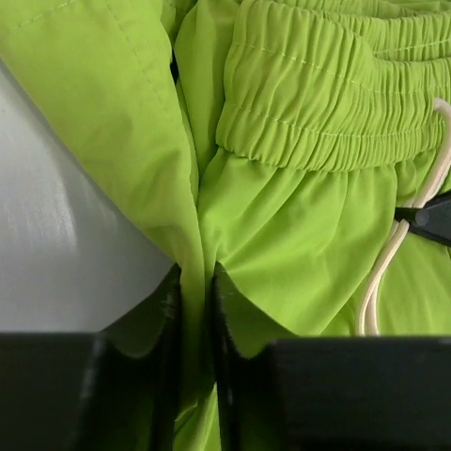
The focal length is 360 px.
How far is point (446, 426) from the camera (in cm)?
2.8
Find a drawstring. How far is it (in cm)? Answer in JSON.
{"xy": [367, 323], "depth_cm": 19.5}
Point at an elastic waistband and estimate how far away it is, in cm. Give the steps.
Position in the image: (315, 102)
Opposite edges: (325, 170), (357, 34)
Size in the image = √((357 − 325)² + (170 − 34)²) = 140 px
Real size ≈ 5.5 cm
Depth = focal length × real size / size in the image = 360 × 5.5 / 140 = 14.1 cm
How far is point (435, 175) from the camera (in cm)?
19.4
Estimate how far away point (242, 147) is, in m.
0.142
